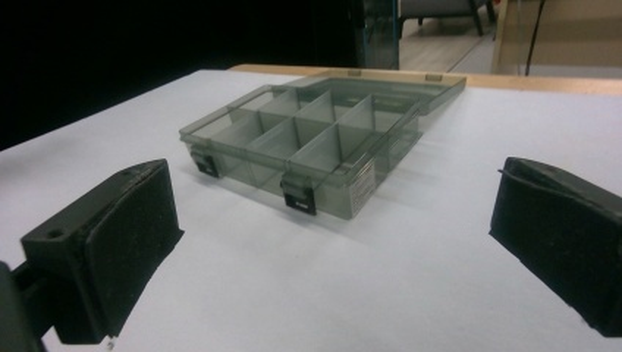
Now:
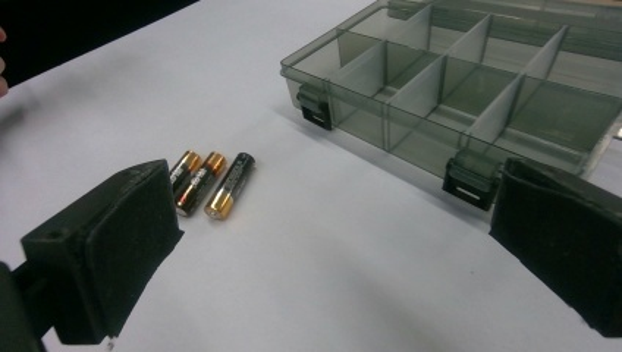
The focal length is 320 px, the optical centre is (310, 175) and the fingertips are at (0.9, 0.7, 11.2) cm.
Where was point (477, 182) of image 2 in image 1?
[298, 193]
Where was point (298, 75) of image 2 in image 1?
[192, 139]
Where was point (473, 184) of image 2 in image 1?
[297, 194]
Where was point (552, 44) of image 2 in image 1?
[362, 105]
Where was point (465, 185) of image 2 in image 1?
[295, 198]
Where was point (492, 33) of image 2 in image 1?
[335, 102]
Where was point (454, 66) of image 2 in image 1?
[300, 124]
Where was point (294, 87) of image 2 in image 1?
[189, 148]
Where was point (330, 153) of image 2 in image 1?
[216, 193]
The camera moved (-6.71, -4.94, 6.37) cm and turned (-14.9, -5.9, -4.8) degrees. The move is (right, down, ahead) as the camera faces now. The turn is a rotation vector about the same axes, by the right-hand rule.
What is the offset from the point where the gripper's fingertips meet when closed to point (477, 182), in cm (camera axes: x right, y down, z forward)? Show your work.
In image 1: (298, 193)
Lens distortion: small
Corrected for the turn = (298, 193) rotated by (14.9, 5.9, 4.8) degrees = (333, 109)
Disparity in x = 333 - 477 = -144 px
Pixels from centre = 333 - 310 = 23 px
Depth = (focal length * move right - pixels from centre * move ahead) / disparity = (320 * (-6.71) - 23 * 6.37) / (-144) = (-2147.2 - 146.51) / (-144) = -2293.71 / (-144) = 15.9 cm
Right of the camera = (x - centre x) * depth / focal length = (477 - 310) * 15.9 / 320 = 8.3 cm
Down from the camera = (y - centre y) * depth / focal length = (182 - 175) * 15.9 / 320 = 0.3 cm
Offset = (right, down, depth) - fingertips = (8.3, 0.3, 15.9) - (0.9, 0.7, 11.2) = (7.4, -0.4, 4.7) cm
Between the fingers? no
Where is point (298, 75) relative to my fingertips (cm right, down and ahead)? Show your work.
In image 1: (192, 139)
Lens distortion: small
Corrected for the turn = (192, 139) rotated by (14.9, 5.9, 4.8) degrees = (229, 44)
Disparity in x = 229 - 298 = -69 px
Pixels from centre = 229 - 310 = -81 px
Depth = (focal length * move right - pixels from centre * move ahead) / disparity = (320 * (-6.71) - (-81) * 6.37) / (-69) = (-2147.2 - (-515.97)) / (-69) = -1631.23 / (-69) = 23.6 cm
Right of the camera = (x - centre x) * depth / focal length = (298 - 310) * 23.6 / 320 = -0.9 cm
Down from the camera = (y - centre y) * depth / focal length = (75 - 175) * 23.6 / 320 = -7.4 cm
Offset = (right, down, depth) - fingertips = (-0.9, -7.4, 23.6) - (0.9, 0.7, 11.2) = (-1.8, -8.1, 12.4) cm
Between the fingers? no
